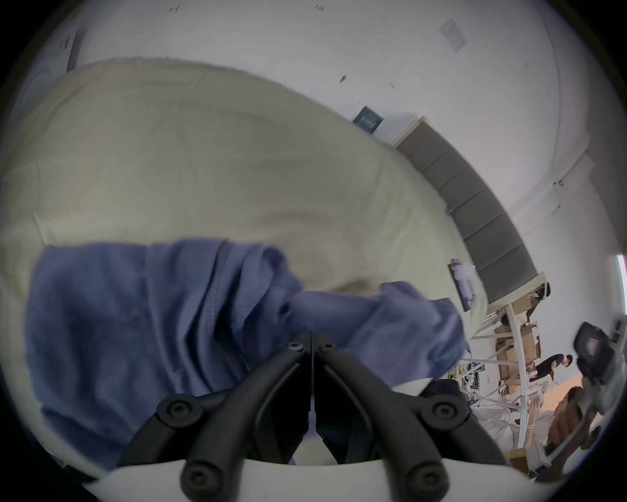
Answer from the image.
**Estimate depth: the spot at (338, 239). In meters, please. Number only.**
0.25

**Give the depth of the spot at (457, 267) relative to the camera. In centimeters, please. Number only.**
55

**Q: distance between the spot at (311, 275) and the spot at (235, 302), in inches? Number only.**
3

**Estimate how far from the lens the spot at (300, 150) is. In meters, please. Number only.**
0.31

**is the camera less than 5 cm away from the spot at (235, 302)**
No

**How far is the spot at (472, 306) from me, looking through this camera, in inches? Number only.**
20

